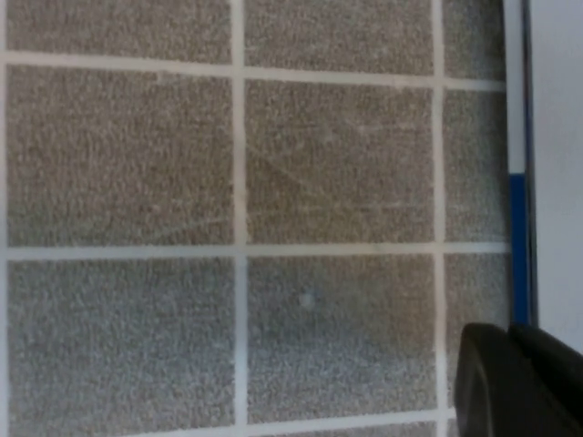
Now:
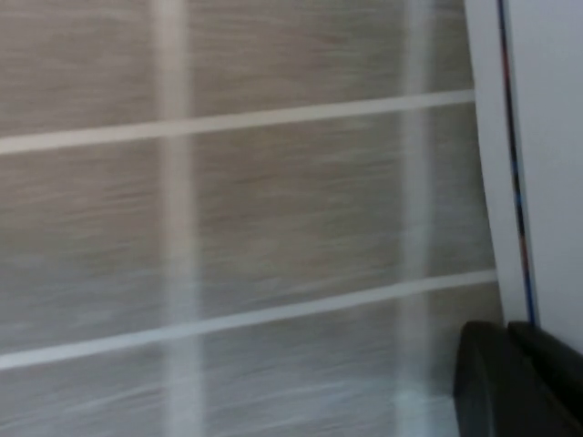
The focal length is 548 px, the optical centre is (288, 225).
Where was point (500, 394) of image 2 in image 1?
on the gripper
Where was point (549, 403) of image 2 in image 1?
on the gripper
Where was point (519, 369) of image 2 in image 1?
on the gripper
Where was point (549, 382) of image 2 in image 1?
on the gripper
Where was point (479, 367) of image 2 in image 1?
on the gripper
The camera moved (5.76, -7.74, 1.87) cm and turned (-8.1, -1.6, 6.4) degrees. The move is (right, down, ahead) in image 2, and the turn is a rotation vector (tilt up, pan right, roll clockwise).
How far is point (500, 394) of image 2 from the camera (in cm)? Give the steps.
In image 1: it moves with the camera, so can't triangulate
Depth ≈ 8.3 cm
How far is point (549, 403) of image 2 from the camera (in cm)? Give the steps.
In image 1: it moves with the camera, so can't triangulate
Depth ≈ 8.0 cm
